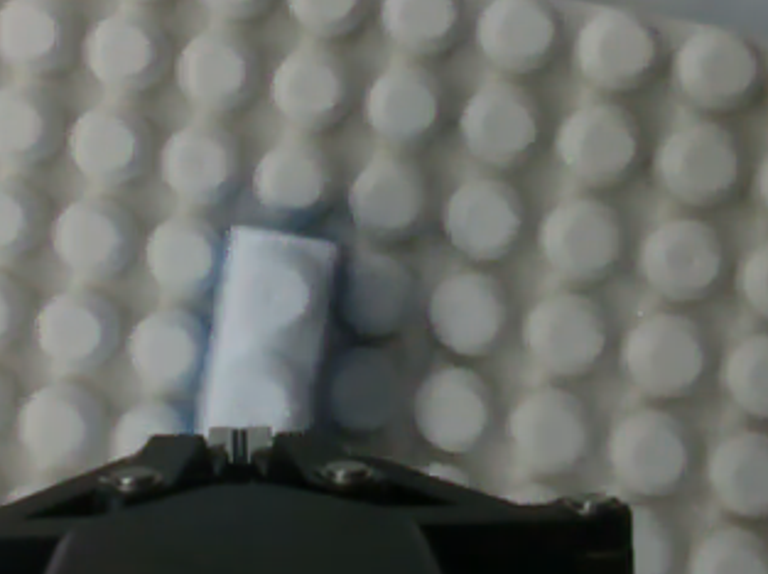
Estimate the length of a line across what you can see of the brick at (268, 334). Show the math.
Physical span ~ 3.6 cm
Edges: (212, 326), (326, 344)
Span in the image = sqrt((326 - 212)**2 + (344 - 326)**2) = 115 px
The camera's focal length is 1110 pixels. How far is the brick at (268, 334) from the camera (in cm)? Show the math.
Depth = focal length * physical span / span in the image = 1110 * 3.6 / 115 = 34.7 cm
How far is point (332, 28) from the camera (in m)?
0.36
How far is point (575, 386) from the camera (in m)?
0.36
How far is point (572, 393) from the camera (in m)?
0.36
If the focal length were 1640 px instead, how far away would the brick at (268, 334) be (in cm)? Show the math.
Depth = focal length * physical span / span in the image = 1640 * 3.6 / 115 = 51.3 cm
